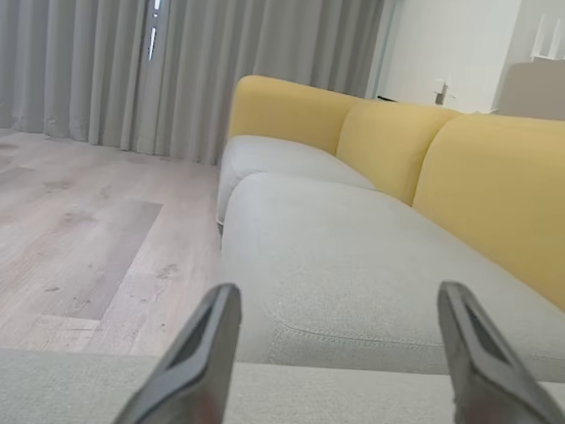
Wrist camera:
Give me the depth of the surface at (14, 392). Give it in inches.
It's 13.1in away.
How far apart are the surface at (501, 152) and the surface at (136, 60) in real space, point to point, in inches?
109.7in
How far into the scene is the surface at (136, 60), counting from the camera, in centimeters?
342.4cm.
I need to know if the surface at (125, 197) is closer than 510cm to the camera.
Yes.
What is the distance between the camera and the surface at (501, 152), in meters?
Depth: 1.202m.
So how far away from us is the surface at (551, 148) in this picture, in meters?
Its depth is about 1.029m.
